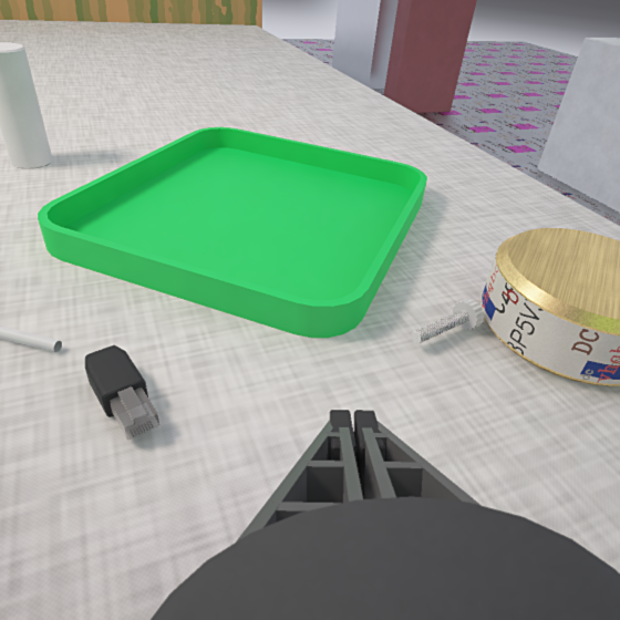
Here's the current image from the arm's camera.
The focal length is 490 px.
Query: How far do the arm's fingertips sit from the bolt (m)? Return JSON.
Result: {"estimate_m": 0.106}
Query: How far do the arm's fingertips sit from the plug (m)? Return JSON.
Result: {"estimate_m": 0.085}
Query: How far do the arm's fingertips sit from the cylinder near (21, 111) (m)? Return JSON.
Result: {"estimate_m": 0.316}
Query: How far do the arm's fingertips sit from the can near (558, 302) (m)? Return JSON.
Result: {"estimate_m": 0.111}
